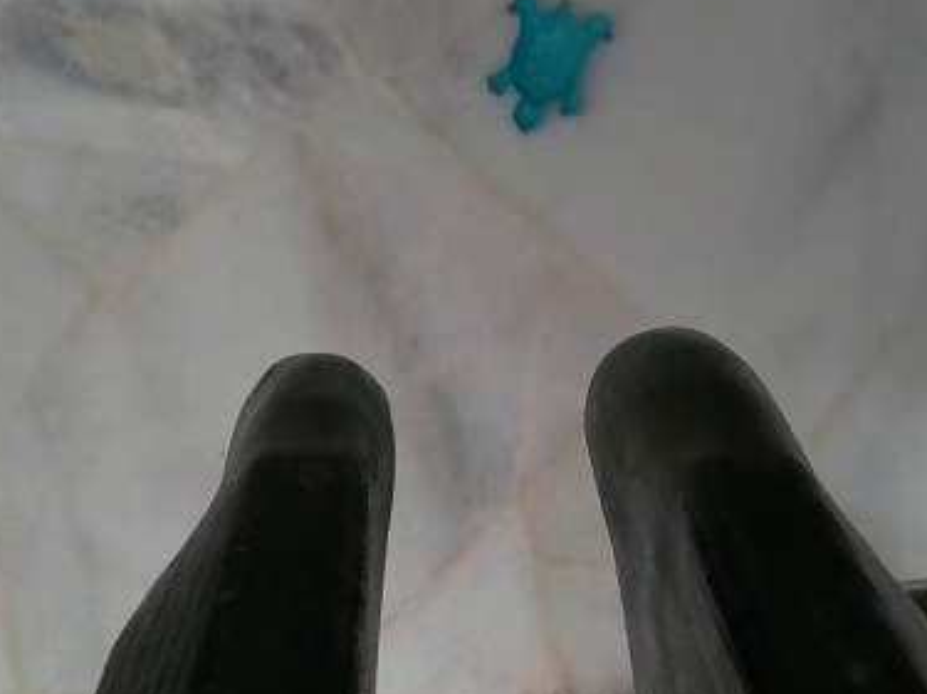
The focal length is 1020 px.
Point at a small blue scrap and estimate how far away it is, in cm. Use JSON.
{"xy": [552, 50], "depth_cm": 67.5}
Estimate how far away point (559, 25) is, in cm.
67.6
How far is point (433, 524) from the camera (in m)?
0.680
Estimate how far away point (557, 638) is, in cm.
66.2
